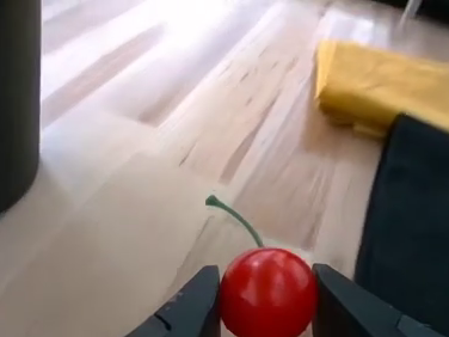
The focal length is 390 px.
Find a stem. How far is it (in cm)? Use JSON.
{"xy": [240, 219], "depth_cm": 15.8}
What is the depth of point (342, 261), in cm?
15.1
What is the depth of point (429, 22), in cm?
39.8
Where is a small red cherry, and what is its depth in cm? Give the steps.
Location: (268, 296)
Endpoints: (223, 274), (307, 263)
Size in pixels = √((307 - 223)² + (274 - 263)²) = 85 px
Real size ≈ 2.1 cm
Distance = focal length × real size / size in pixels = 390 × 2.1 / 85 = 9.6 cm
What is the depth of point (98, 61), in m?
0.230
